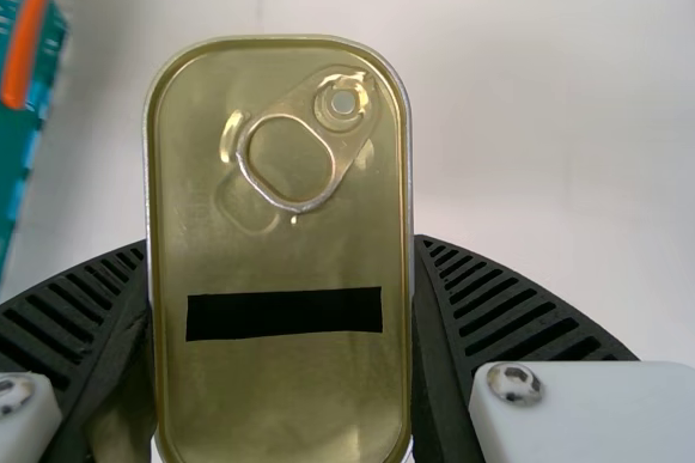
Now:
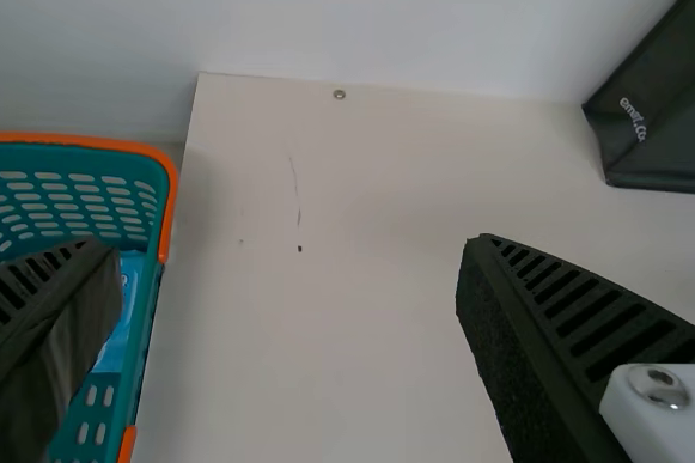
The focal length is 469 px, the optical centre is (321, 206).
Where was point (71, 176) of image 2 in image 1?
out of view
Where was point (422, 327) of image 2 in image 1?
hidden
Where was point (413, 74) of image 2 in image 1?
out of view
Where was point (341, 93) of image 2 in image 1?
out of view
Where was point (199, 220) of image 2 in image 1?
[108, 41]
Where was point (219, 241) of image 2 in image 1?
[135, 77]
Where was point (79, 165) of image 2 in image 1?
out of view
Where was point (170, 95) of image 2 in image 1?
out of view
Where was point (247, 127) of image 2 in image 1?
out of view
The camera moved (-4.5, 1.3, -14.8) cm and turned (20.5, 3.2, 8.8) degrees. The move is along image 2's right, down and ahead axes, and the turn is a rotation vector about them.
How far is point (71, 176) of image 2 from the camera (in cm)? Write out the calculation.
Match in image 1: out of view, so can't triangulate
Depth by eye ≈ 48.1 cm
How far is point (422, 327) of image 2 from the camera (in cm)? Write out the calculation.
Match in image 1: hidden, so can't triangulate
Depth by eye ≈ 43.3 cm
